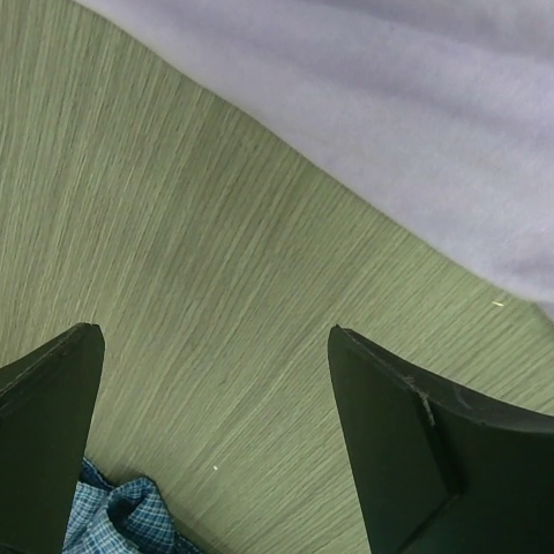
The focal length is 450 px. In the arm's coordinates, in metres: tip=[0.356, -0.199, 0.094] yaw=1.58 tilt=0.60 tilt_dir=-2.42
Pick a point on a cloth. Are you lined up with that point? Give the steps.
Cloth: at (125, 519)
Spot straight below the gripper: (285, 252)
Error right in the image ≈ -0.104 m
Error up in the image ≈ -0.224 m
Image right, in the arm's axes = (cos(yaw), sin(yaw)) = (cos(1.58), sin(1.58)) = (-0.009, 1.000)
Image up, in the arm's axes = (-sin(yaw), cos(yaw)) = (-1.000, -0.009)
Move = error right × image right + error up × image up = -0.104 × (-0.009, 1.000) + (-0.224) × (-1.000, -0.009) = (0.225, -0.102) m
Target = tip + move = (0.356, -0.199) + (0.225, -0.102) = (0.581, -0.301) m
Length of the move = √(0.225² + (-0.102)²) = 0.247 m
Lined up (within 0.02 m)? 0.247 ≥ 0.02, so no
